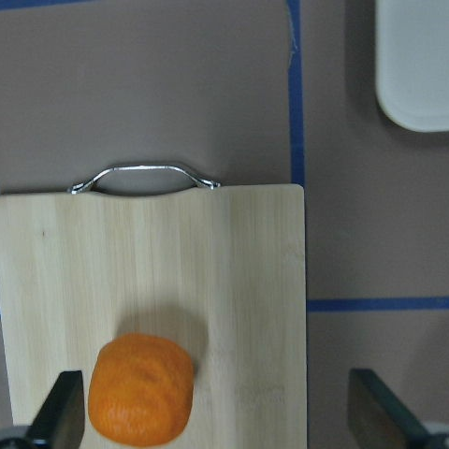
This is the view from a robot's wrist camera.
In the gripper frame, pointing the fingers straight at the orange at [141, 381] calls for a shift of 3.6 centimetres to the left and 5.5 centimetres down.
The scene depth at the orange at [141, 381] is 27.9 centimetres.
